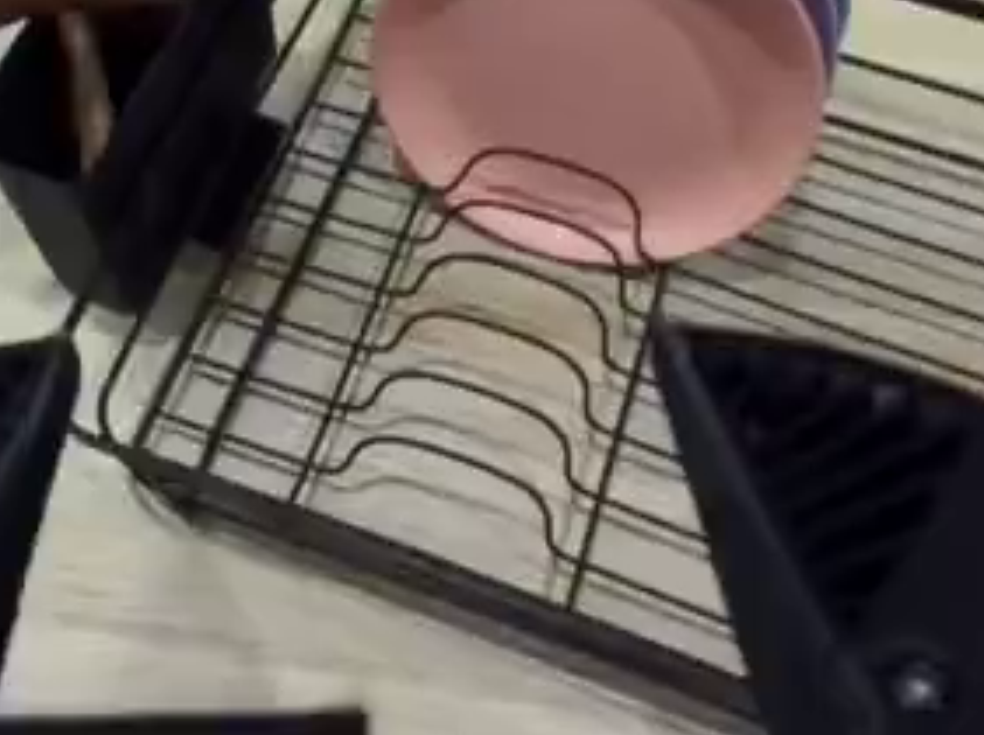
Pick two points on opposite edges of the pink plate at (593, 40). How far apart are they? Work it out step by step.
Real size ≈ 17.2 cm
Edge pixels: (379, 10), (813, 134)
Size in pixels = √((813 - 379)² + (134 - 10)²) = 451 px
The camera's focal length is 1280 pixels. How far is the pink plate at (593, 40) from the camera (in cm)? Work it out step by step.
Depth = focal length · real size / size in pixels = 1280 · 17.2 / 451 = 48.8 cm
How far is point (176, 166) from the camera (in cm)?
48.2
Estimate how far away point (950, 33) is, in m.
0.63
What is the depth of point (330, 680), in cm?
46.6
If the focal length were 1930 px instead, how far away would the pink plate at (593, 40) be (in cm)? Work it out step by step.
Depth = focal length · real size / size in pixels = 1930 · 17.2 / 451 = 73.6 cm
